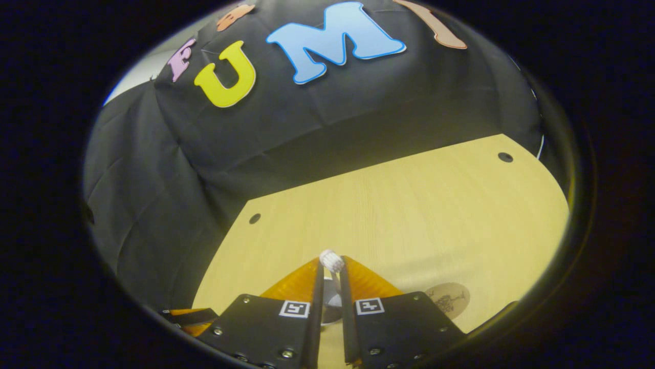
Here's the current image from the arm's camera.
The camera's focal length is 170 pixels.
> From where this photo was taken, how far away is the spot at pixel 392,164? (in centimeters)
approximately 46.1 cm
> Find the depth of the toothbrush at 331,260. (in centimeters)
approximately 13.0 cm
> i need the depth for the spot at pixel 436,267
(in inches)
approximately 7.3 in
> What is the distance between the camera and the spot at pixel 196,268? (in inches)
approximately 24.0 in
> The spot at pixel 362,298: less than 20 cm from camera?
yes
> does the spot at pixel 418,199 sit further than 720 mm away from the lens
no
